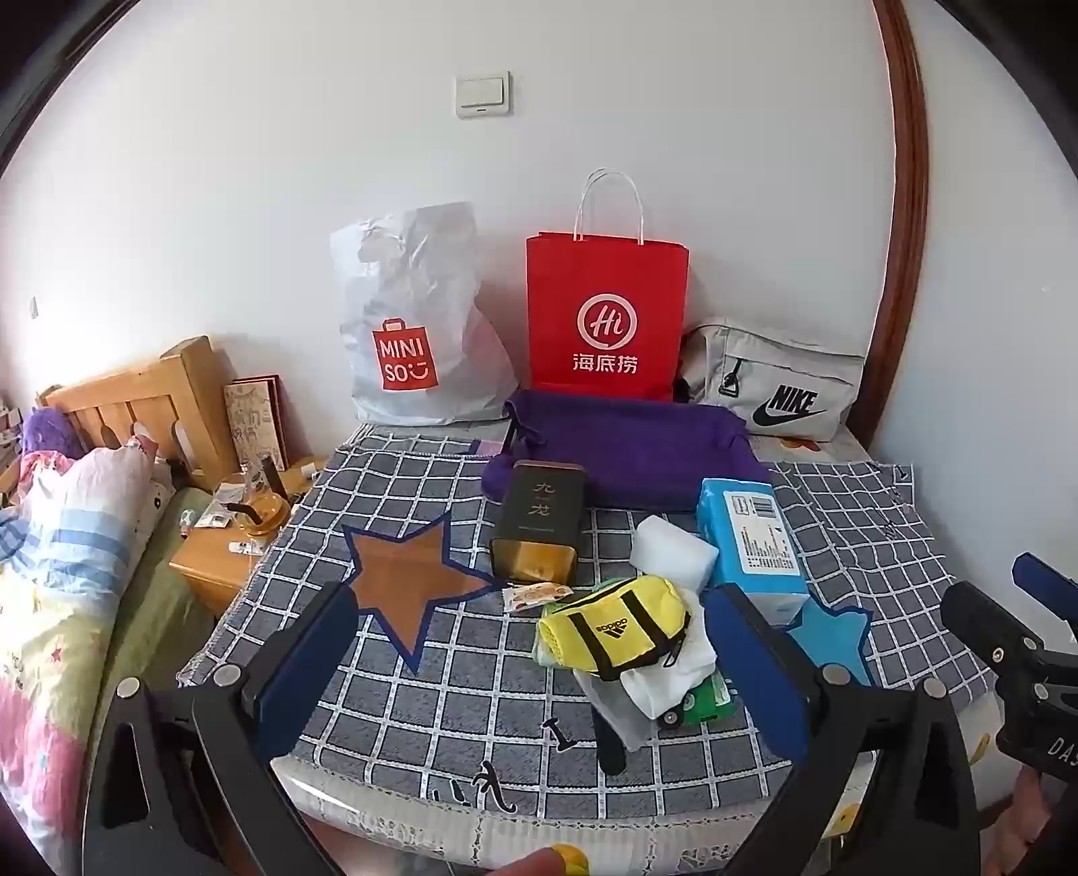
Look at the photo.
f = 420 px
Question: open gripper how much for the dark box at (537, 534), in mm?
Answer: 74

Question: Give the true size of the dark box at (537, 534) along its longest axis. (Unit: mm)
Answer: 128

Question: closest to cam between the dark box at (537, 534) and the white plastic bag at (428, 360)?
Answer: dark box

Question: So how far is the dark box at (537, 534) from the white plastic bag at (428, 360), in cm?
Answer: 29.5

